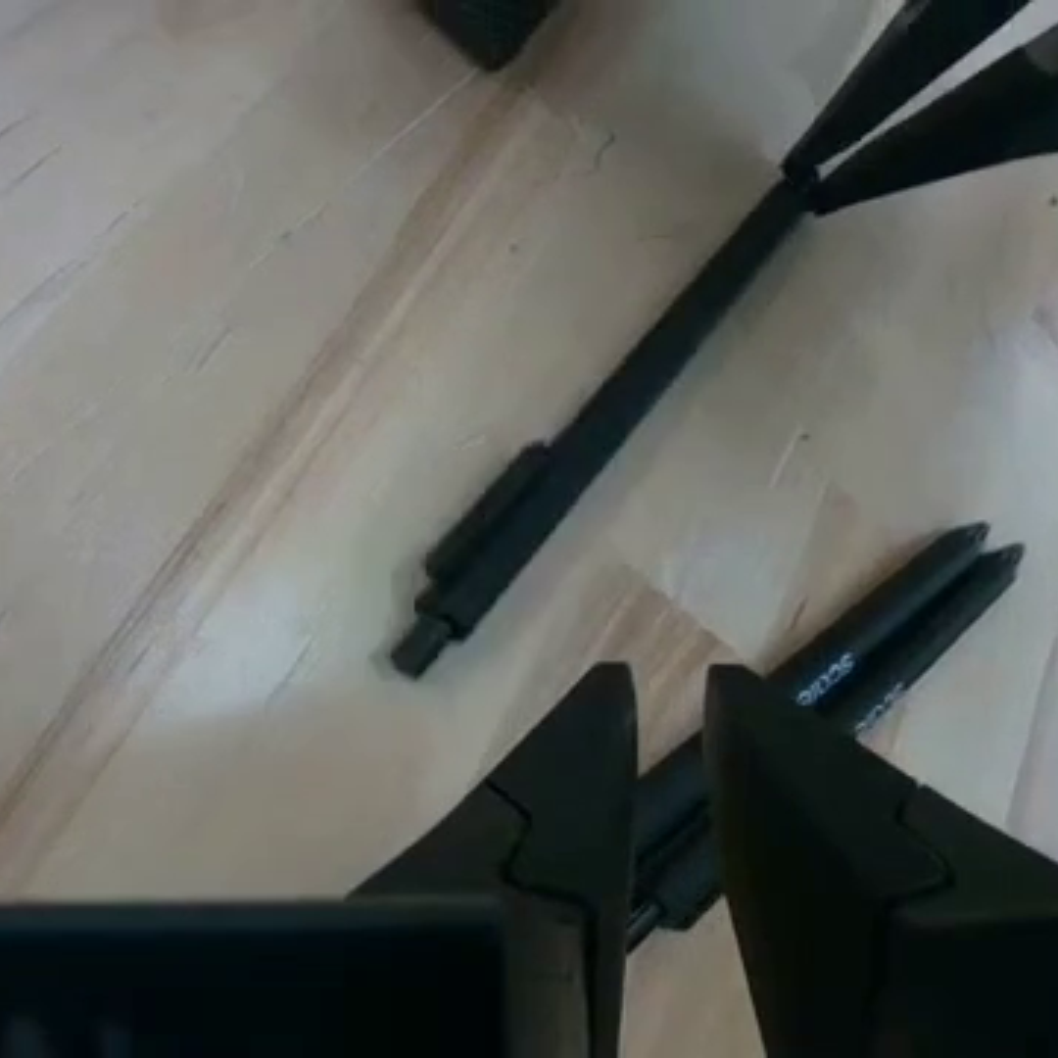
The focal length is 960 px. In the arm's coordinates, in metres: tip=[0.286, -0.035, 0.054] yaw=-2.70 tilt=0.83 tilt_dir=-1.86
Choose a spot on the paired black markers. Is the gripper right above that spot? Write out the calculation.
Paired black markers: pixel (859, 662)
Spot straight below the gripper: (456, 723)
Gap right in the picture ≈ 0.085 m
Gap up in the picture ≈ 0.014 m
Picture right, in the arm's axes = (cos(yaw), sin(yaw)) = (cos(-2.70), sin(-2.70)) = (-0.904, -0.427)
Picture up, in the arm's axes = (-sin(yaw), cos(yaw)) = (0.427, -0.904)
Move = gap right × picture right + gap up × picture up = 0.085 × (-0.904, -0.427) + 0.014 × (0.427, -0.904) = (-0.071, -0.049) m
Goal = tip + move = (0.286, -0.035) + (-0.071, -0.049) = (0.215, -0.084) m
Distance to move = √((-0.071)² + (-0.049)²) = 0.086 m
Lined up (within 0.02 m)? 0.086 ≥ 0.02, so no
